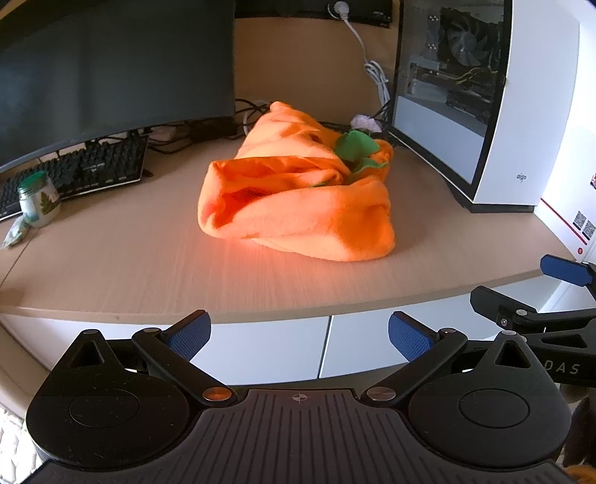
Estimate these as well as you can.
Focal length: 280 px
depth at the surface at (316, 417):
5.3 centimeters
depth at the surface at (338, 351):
31.0 centimeters
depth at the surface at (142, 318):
23.7 centimeters
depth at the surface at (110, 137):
46.9 centimeters
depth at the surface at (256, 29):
50.3 centimeters
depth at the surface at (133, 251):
30.4 centimeters
